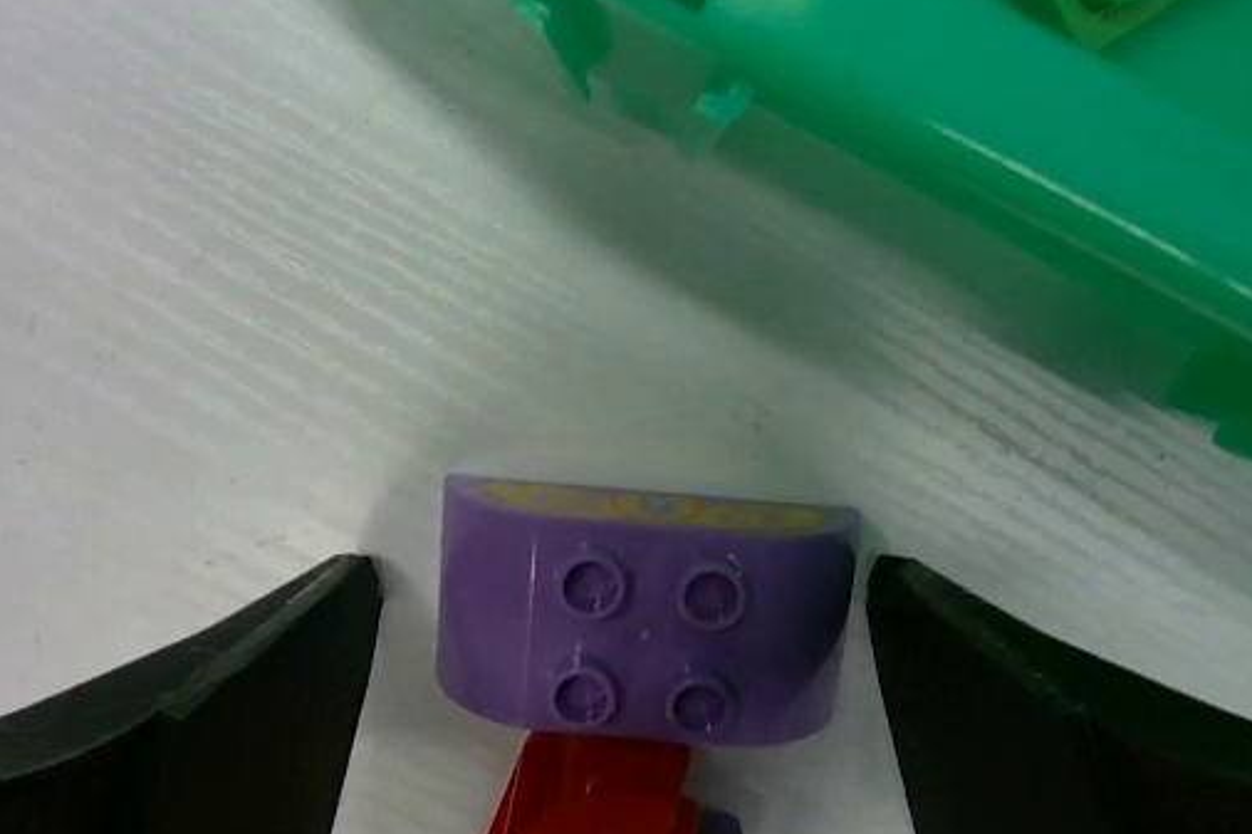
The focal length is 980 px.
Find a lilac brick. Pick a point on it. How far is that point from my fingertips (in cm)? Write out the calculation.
Where the fingertips would meet: at (617, 578), depth ≈ 14.9 cm
Lilac brick: at (612, 612), depth ≈ 13.2 cm
Ahead = object depth − fingertip depth = 13.2 − 14.9 = -1.7 cm
Right of the fingertips ≈ -0.1 cm
Down from the fingertips ≈ 0.2 cm
Straight-line distance = √(ahead² + right² + down²) = √((-1.7)² + (-0.1)² + 0.2²) = 1.7 cm
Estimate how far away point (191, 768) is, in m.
0.091
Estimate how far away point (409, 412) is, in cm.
14.7
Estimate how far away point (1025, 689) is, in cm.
9.2
